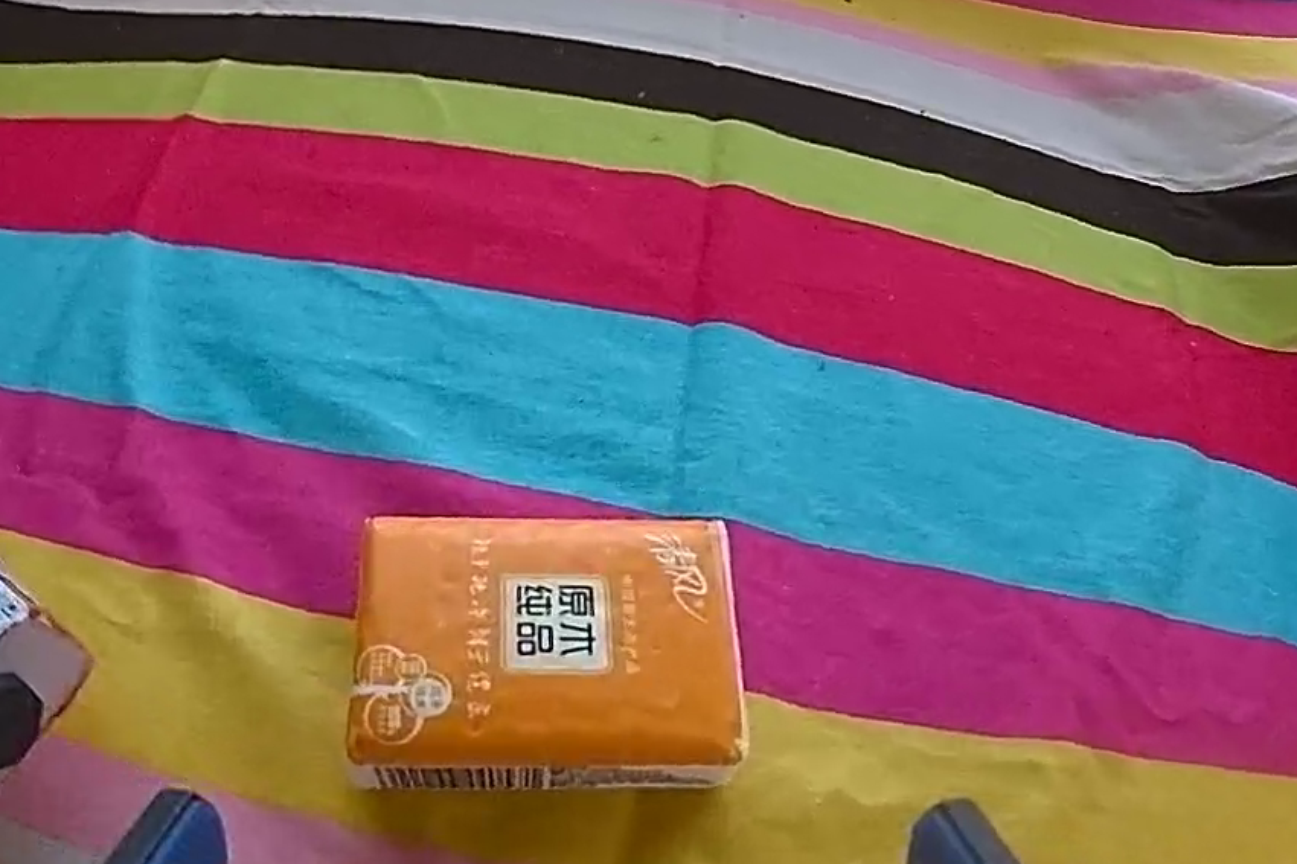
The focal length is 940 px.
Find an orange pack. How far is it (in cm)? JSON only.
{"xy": [517, 654], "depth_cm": 17.2}
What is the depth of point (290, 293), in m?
0.253
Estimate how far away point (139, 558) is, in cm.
20.7
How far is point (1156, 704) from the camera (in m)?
0.205
